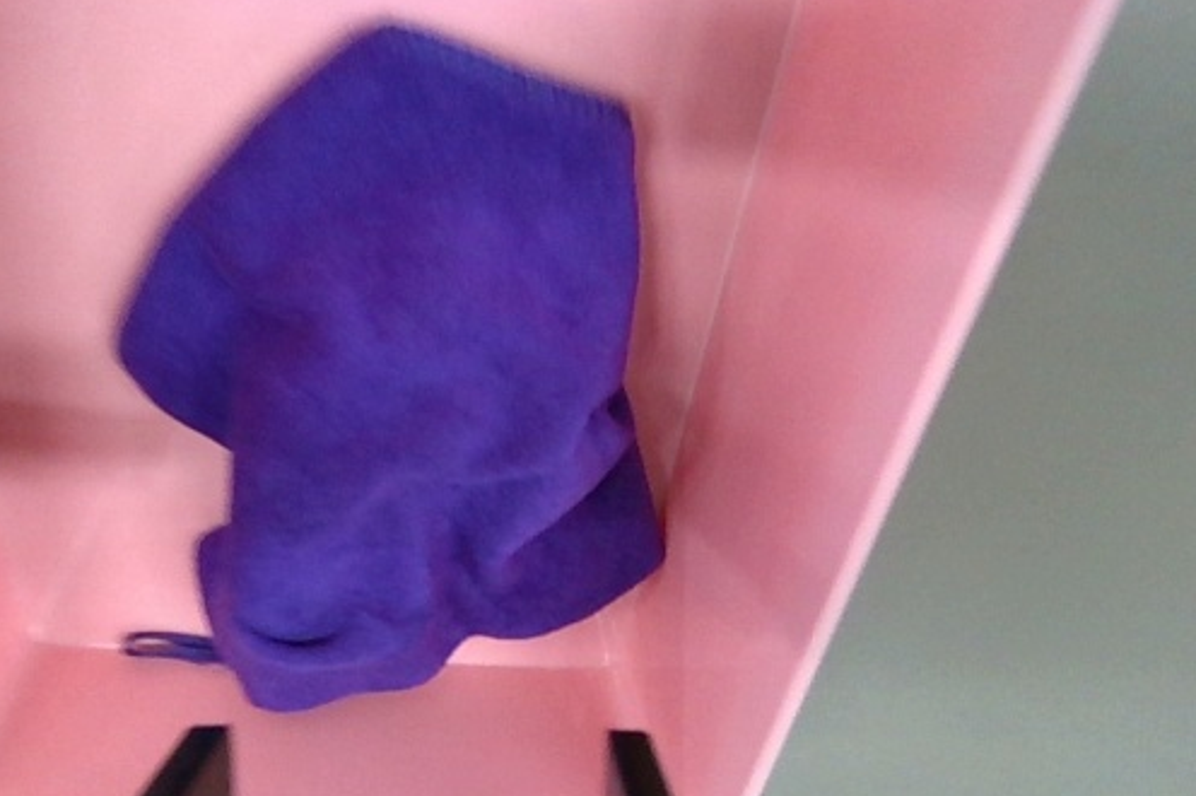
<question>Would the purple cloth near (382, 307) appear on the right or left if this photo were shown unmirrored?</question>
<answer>left</answer>
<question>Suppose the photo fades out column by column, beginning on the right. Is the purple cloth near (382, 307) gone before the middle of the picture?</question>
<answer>no</answer>
